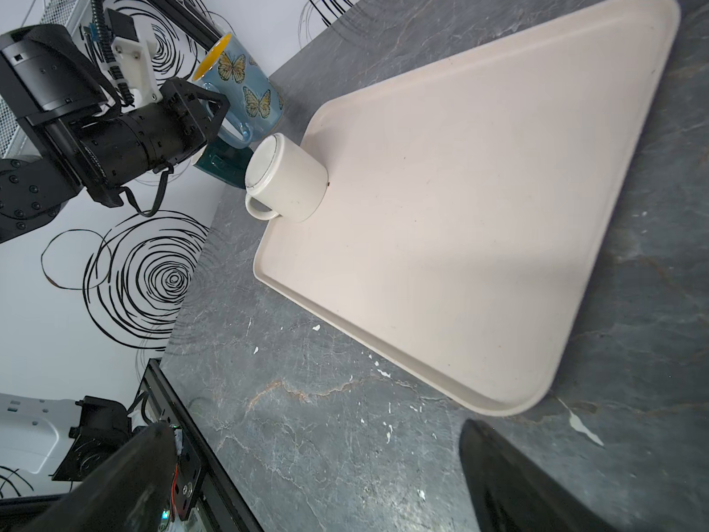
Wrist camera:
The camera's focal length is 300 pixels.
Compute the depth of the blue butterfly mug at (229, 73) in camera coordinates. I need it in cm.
41.4
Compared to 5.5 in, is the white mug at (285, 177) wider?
No.
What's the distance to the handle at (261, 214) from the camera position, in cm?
43.9
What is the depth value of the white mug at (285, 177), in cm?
35.9
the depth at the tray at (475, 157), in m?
0.248
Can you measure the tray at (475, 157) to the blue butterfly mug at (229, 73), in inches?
13.6
